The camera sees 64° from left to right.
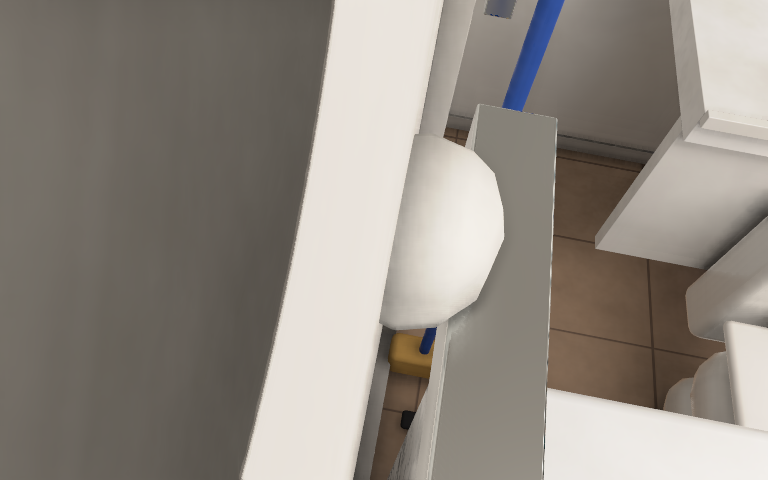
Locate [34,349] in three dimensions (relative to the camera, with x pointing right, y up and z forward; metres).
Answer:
(-0.179, -0.056, 0.316)

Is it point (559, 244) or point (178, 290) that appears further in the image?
point (559, 244)

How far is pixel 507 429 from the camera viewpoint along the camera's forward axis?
1.088 ft

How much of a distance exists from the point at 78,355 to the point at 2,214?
12.3 centimetres

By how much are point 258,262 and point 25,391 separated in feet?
1.58

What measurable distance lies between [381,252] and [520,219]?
292 mm

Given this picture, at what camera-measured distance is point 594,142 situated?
6.987ft

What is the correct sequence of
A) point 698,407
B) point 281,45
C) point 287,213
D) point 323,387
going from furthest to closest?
point 698,407 > point 287,213 > point 281,45 > point 323,387

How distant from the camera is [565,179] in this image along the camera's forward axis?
6.931ft

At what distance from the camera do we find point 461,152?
12.76 inches

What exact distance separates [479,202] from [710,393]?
1.34 metres

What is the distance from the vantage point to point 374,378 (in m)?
1.64

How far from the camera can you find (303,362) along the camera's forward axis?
0.03 metres

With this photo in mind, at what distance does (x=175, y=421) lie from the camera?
574 mm

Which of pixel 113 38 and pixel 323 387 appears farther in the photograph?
pixel 113 38

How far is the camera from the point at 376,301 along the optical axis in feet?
0.56

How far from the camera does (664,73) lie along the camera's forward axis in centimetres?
184.8

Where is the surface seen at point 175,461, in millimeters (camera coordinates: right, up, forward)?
(-202, -214, 598)

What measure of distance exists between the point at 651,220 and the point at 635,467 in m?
0.80

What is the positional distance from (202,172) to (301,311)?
0.52 metres

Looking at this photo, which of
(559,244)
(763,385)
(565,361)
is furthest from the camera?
(559,244)

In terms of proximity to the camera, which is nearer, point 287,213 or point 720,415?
point 287,213

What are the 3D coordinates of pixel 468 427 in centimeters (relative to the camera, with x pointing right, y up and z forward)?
(4.5, -10.0, 33.0)
